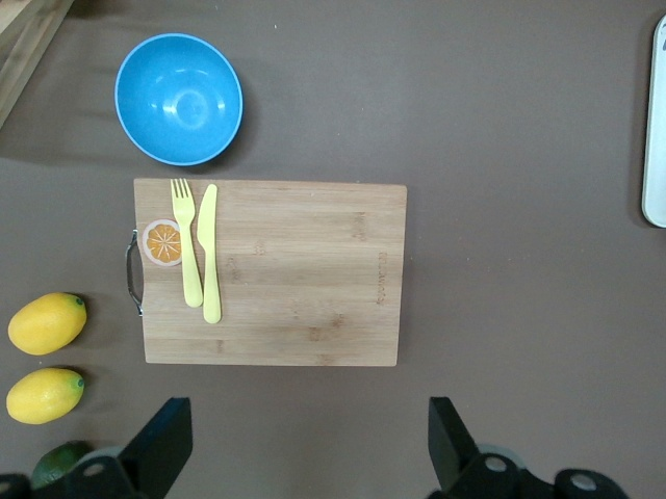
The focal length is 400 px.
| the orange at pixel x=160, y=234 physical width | 4.6 cm |
